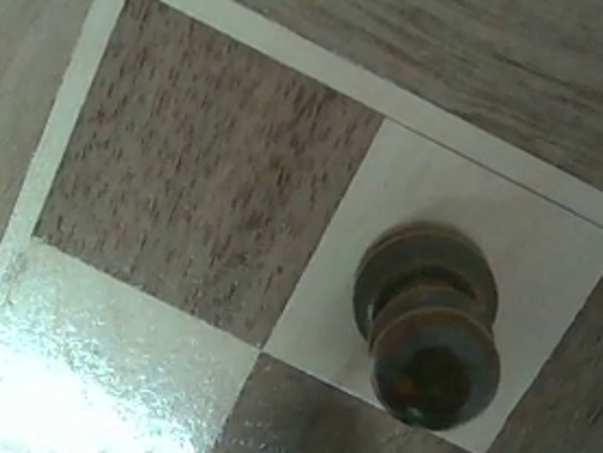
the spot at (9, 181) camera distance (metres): 0.097
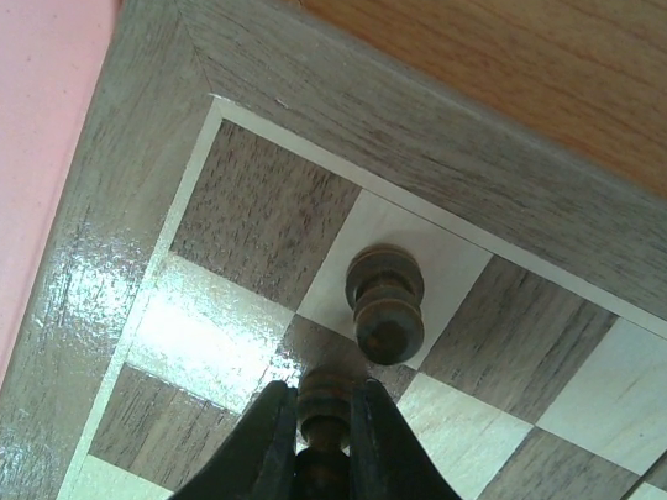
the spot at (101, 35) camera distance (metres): 0.107
